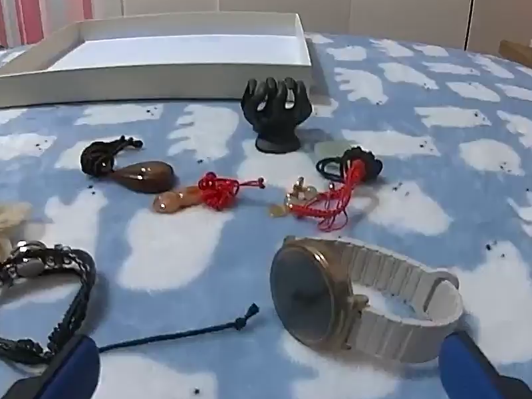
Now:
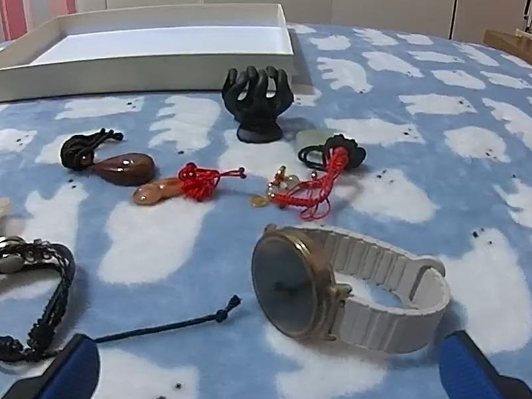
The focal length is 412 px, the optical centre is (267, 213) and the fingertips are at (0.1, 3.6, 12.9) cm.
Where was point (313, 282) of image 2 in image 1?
[331, 292]
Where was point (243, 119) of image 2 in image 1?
[261, 130]
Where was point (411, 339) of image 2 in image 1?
[425, 349]
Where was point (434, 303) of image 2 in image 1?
[447, 314]
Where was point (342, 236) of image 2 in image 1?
[359, 247]
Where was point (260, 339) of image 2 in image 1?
[278, 346]
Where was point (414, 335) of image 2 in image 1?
[427, 345]
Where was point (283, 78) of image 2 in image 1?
[301, 90]
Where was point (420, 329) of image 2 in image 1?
[434, 339]
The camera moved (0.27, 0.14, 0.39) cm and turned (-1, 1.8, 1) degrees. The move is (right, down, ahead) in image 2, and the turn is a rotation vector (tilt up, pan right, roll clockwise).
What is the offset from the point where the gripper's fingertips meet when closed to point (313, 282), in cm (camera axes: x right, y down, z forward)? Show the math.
In image 1: (331, 292)
Lens distortion: small
With the camera's turn undone = (331, 292) rotated by (1, -1.8, -1) degrees = (319, 283)
Parallax in x = 319 − 313 = 6 px, too small to triangulate
Depth ≈ 14.0 cm
Right of the camera = (x − centre x) × depth / focal length = (313 − 267) × 14.0 / 412 = 1.6 cm
Down from the camera = (y − centre y) × depth / focal length = (282 − 213) × 14.0 / 412 = 2.3 cm
Offset = (right, down, depth) − fingertips = (1.6, 2.3, 14.0) − (0.1, 3.6, 12.9) = (1.5, -1.3, 1.1) cm
Between the fingers? maybe
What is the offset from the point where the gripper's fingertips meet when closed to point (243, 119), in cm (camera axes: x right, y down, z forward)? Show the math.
In image 1: (261, 130)
Lens distortion: small
With the camera's turn undone = (261, 130) rotated by (1, -1.8, -1) degrees = (246, 123)
Parallax in y = 123 − 119 = 4 px, too small to triangulate
Depth ≈ 28.1 cm
Right of the camera = (x − centre x) × depth / focal length = (243 − 267) × 28.1 / 412 = -1.6 cm
Down from the camera = (y − centre y) × depth / focal length = (119 − 213) × 28.1 / 412 = -6.4 cm
Offset = (right, down, depth) − fingertips = (-1.6, -6.4, 28.1) − (0.1, 3.6, 12.9) = (-1.7, -10.0, 15.2) cm
Between the fingers? no
